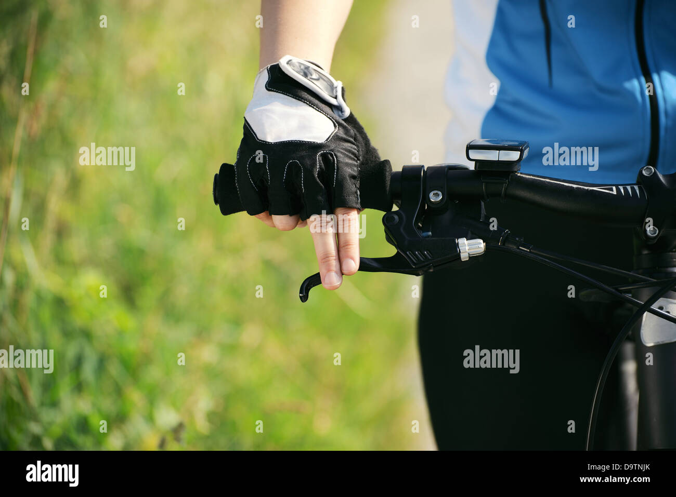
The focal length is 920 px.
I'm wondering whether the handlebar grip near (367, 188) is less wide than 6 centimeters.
yes
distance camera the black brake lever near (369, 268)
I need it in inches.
Looks like 25.6 inches.
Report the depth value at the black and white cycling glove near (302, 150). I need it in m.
Estimated at 0.643 meters.
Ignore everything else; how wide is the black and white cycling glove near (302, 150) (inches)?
Around 4.7 inches across.
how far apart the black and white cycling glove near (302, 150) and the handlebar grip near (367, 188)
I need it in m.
Roughly 0.060 meters.
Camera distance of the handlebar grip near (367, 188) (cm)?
The depth is 67.2 centimeters.
